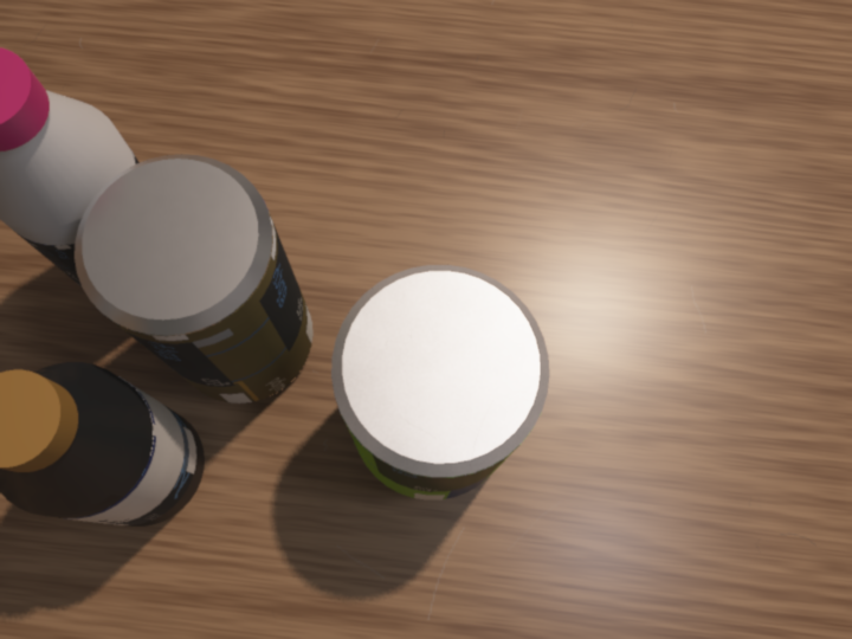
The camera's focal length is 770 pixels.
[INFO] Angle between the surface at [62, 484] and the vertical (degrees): 30 deg
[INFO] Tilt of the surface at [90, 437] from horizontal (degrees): 60 deg
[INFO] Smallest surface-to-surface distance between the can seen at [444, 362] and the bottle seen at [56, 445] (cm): 6.9cm
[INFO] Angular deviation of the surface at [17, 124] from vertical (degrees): 0 deg
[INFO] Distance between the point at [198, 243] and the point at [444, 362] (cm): 9.1cm
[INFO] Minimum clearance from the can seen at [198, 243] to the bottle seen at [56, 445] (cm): 1.4cm
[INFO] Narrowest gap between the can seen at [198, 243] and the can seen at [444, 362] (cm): 2.8cm
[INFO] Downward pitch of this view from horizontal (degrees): 73 deg
